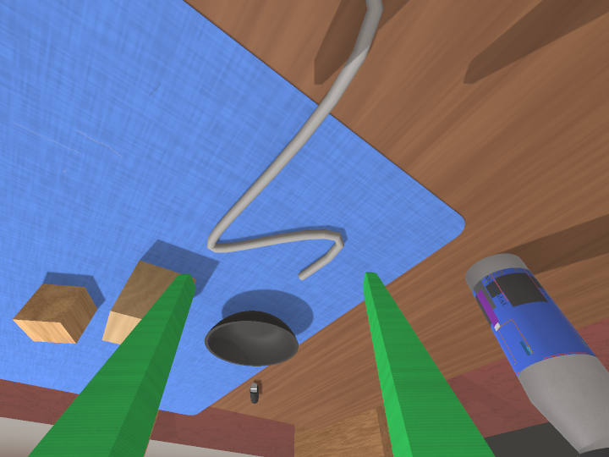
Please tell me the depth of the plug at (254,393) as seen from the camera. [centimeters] 39.2
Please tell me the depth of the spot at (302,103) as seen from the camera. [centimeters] 15.3
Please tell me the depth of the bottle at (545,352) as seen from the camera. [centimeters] 17.5
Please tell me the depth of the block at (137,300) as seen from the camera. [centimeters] 21.0
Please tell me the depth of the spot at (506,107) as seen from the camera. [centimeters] 15.5
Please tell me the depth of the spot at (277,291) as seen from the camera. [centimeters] 26.0
